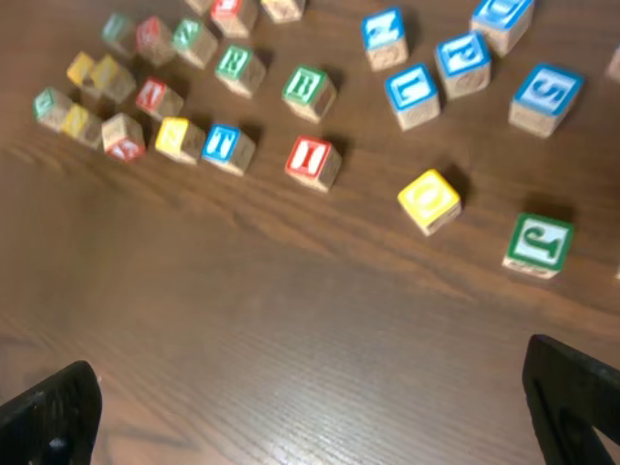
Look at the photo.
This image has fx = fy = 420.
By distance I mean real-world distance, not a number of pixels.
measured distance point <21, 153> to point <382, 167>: 17.9 in
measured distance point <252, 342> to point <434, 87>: 9.3 in
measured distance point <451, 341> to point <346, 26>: 11.0 in
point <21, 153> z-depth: 19.9 in
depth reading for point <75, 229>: 17.3 in
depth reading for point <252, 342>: 13.2 in
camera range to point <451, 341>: 11.2 in
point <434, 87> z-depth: 11.7 in
